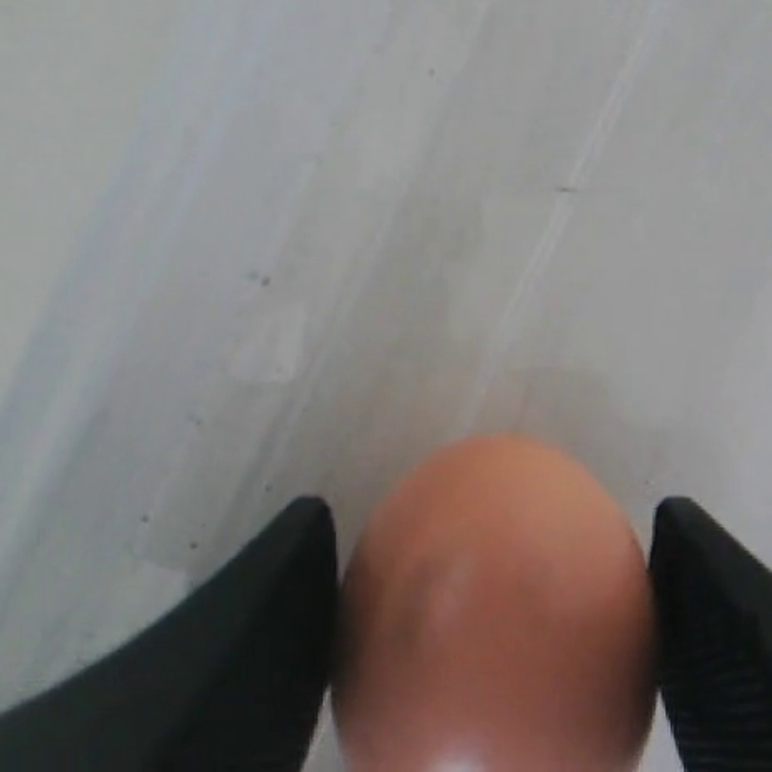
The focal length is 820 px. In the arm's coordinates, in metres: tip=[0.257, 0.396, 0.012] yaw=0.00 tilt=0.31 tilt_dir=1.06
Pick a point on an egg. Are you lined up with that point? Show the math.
Egg: pixel (496, 643)
Spot straight below the gripper: (491, 557)
Offset right in the image ≈ -0.004 m
Offset up in the image ≈ 0.001 m
Image right, in the arm's axes = (cos(yaw), sin(yaw)) = (cos(0.00), sin(0.00)) = (1.000, 0.000)
Image up, in the arm's axes = (-sin(yaw), cos(yaw)) = (0.000, 1.000)
Move = offset right · image right + offset up · image up = -0.004 · (1.000, 0.000) + 0.001 · (0.000, 1.000) = (-0.004, 0.001) m
Goal = tip + move = (0.257, 0.396) + (-0.004, 0.001) = (0.253, 0.397) m
Length of the move = √((-0.004)² + 0.001²) = 0.004 m
Lined up (within 0.02 m)? 0.004 < 0.02, so yes
